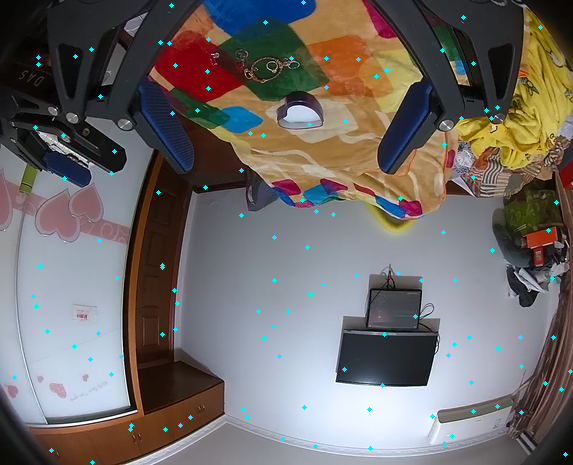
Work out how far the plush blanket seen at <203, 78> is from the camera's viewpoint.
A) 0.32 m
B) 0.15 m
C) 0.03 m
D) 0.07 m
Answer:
A
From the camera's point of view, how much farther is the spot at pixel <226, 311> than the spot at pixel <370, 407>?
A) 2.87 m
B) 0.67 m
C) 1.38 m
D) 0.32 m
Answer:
B
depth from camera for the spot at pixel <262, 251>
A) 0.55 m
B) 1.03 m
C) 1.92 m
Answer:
C
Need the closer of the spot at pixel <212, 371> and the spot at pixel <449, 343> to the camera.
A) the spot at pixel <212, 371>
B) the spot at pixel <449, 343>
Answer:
B
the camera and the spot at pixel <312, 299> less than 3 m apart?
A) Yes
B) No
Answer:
A
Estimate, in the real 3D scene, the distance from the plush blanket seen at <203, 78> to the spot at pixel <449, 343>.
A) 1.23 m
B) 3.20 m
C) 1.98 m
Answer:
C
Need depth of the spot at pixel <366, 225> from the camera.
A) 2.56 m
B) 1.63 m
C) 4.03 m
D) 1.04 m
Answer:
B
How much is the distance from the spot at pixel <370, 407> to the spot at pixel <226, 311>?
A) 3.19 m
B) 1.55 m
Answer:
B
